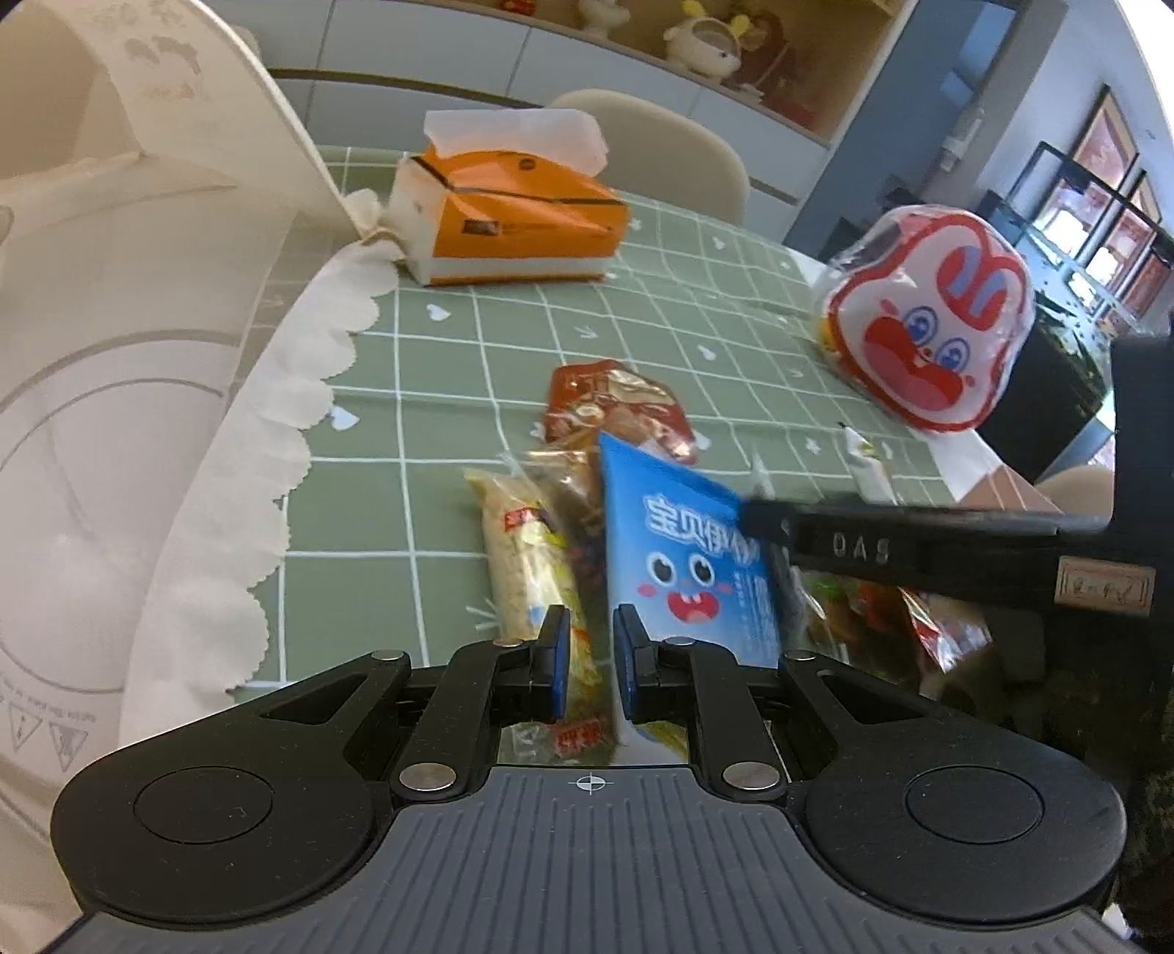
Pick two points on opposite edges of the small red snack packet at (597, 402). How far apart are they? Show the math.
Physical size ≈ 7.7 cm
Opposite edges: (548, 395), (686, 417)
Size in pixels = √((686 − 548)² + (417 − 395)²) = 140 px
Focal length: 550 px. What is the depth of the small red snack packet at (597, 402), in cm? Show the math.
Depth = focal length × physical size ÷ size in pixels = 550 × 7.7 ÷ 140 = 30.2 cm
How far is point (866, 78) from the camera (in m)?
1.002
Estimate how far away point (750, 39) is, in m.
1.084
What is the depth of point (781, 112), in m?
1.217
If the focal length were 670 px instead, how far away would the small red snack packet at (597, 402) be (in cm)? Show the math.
Depth = focal length × physical size ÷ size in pixels = 670 × 7.7 ÷ 140 = 36.9 cm
